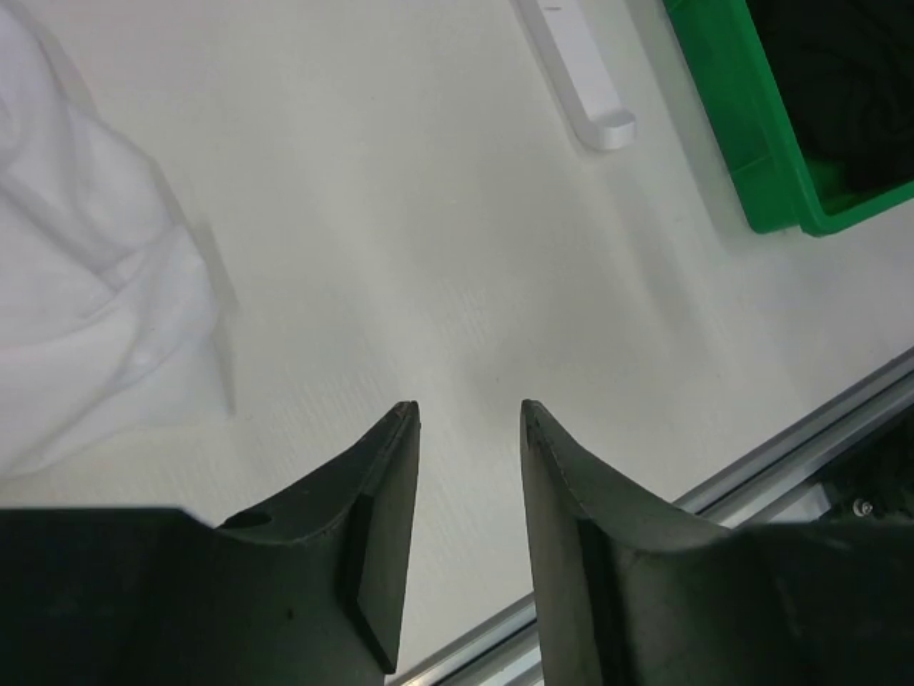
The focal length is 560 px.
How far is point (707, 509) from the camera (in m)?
0.382
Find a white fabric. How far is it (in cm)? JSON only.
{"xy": [106, 293], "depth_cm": 24.1}
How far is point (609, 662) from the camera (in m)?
0.061
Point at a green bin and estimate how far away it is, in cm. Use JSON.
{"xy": [789, 189], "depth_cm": 35.8}
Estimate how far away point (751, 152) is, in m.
0.380
